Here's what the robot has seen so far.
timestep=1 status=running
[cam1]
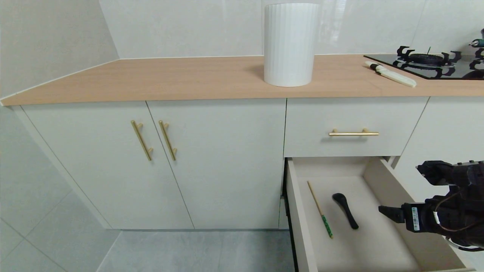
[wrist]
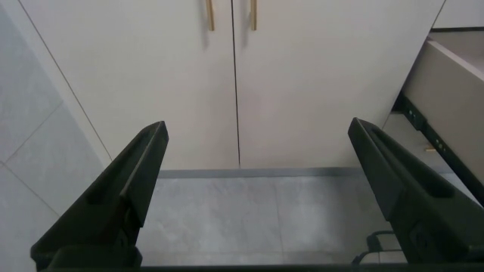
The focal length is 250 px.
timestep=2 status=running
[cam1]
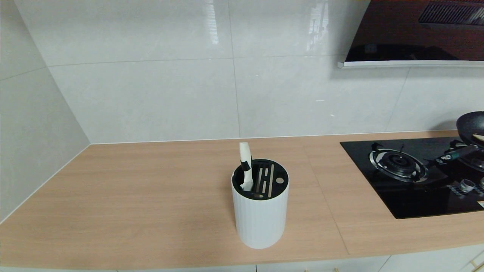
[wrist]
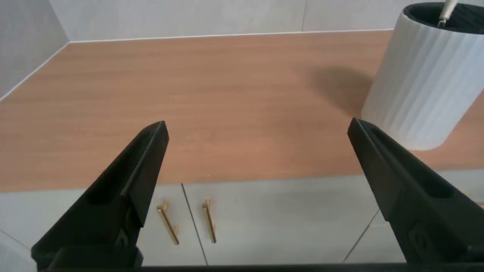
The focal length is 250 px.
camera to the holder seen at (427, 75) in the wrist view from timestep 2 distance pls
351 millimetres

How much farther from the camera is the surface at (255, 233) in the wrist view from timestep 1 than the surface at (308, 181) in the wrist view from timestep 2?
359 millimetres

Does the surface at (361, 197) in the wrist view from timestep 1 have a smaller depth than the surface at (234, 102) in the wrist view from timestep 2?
no

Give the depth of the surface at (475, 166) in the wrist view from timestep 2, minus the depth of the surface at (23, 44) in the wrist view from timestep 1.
-91 millimetres

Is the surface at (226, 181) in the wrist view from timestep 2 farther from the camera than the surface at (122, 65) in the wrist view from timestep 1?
no

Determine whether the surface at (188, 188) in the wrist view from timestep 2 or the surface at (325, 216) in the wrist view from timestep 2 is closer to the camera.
the surface at (188, 188) in the wrist view from timestep 2

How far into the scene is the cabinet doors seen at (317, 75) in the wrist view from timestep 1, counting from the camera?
586 millimetres

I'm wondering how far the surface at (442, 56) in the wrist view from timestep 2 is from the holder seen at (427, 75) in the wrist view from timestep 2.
31 millimetres

